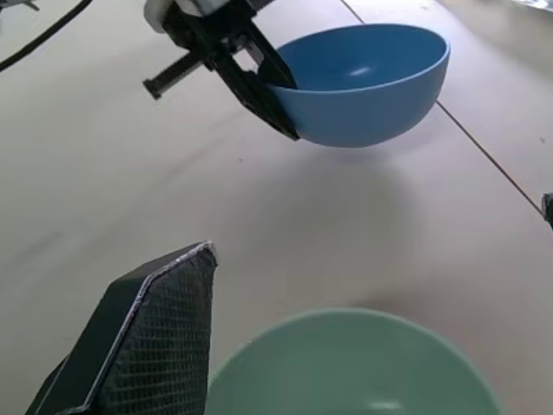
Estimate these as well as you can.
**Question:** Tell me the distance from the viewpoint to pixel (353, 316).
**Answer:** around 24.7 cm

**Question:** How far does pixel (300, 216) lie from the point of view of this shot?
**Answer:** around 35.9 cm

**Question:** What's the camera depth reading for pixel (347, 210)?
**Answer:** around 35.9 cm

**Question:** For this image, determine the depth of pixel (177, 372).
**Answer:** around 8.2 cm

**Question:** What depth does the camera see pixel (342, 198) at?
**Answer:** around 36.6 cm

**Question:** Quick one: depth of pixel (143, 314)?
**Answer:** around 7.4 cm

